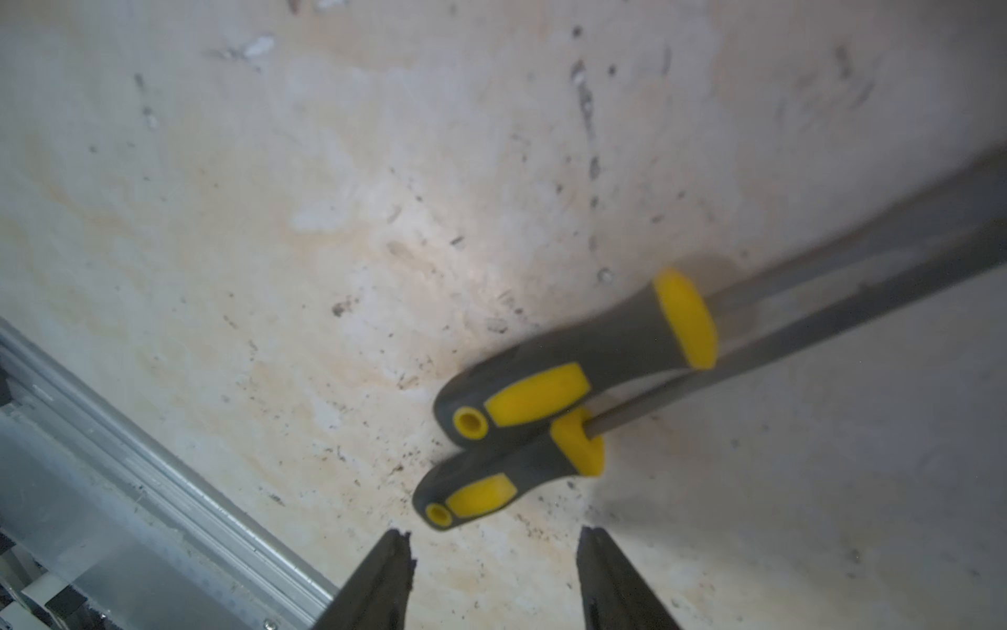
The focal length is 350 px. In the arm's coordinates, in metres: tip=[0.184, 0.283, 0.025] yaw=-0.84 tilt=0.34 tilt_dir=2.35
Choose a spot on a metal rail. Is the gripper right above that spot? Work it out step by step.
Metal rail: at (136, 517)
Going straight down, the gripper lands at: (501, 522)
Offset right in the picture ≈ -0.259 m
Offset up in the picture ≈ -0.124 m
Picture right, in the arm's axes = (cos(yaw), sin(yaw)) = (cos(-0.84), sin(-0.84)) = (0.667, -0.745)
Picture up, in the arm's axes = (-sin(yaw), cos(yaw)) = (0.745, 0.667)
Move = offset right × picture right + offset up × picture up = -0.259 × (0.667, -0.745) + (-0.124) × (0.745, 0.667) = (-0.265, 0.110) m
Target = tip + move = (0.184, 0.283) + (-0.265, 0.110) = (-0.081, 0.393) m
Distance to move = √((-0.265)² + 0.110²) = 0.287 m
Lined up (within 0.02 m)? 0.287 ≥ 0.02, so no
